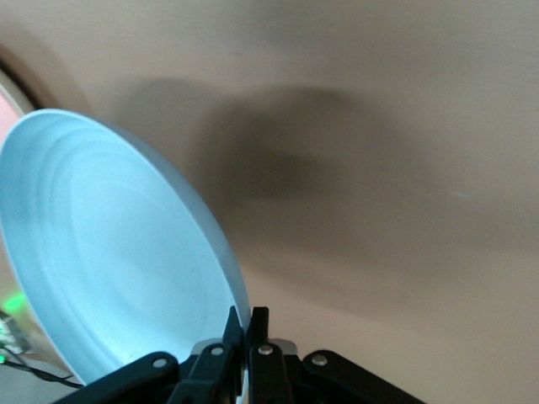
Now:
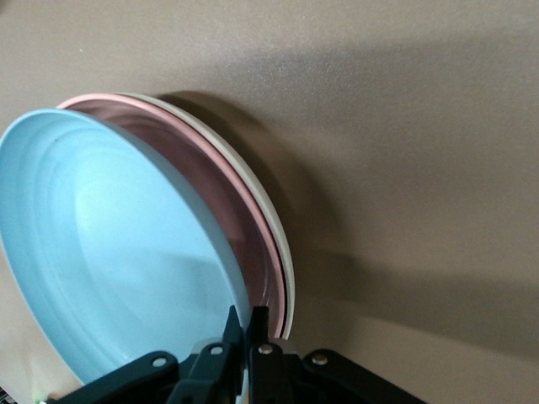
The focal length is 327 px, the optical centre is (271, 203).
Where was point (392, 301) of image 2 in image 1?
hidden
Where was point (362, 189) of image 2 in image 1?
[73, 90]
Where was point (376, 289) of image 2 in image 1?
hidden
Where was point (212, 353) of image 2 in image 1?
on the gripper
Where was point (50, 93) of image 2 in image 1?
out of view
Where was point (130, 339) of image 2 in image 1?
out of view
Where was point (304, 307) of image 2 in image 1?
hidden
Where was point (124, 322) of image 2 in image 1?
out of view
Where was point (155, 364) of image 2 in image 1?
on the gripper
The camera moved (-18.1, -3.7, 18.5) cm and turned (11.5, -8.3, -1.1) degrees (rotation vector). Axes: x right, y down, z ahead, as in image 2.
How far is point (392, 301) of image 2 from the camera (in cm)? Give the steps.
Match in image 1: hidden, so can't triangulate
Depth ≈ 17.1 cm
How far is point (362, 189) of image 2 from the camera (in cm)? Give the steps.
Match in image 1: (73, 90)
Lens distortion: small
Without the rotation = (73, 90) rotated by (-11.5, 8.3, 1.1) degrees = (141, 162)
Shift in x = 141 - 362 = -221 px
Pixels from centre = 141 - 271 = -130 px
Depth = (focal length * move right - pixels from centre * move ahead) / shift = (327 * (-18.1) - (-130) * 18.5) / (-221) = (-5918.7 - (-2405)) / (-221) = -3513.7 / (-221) = 15.9 cm
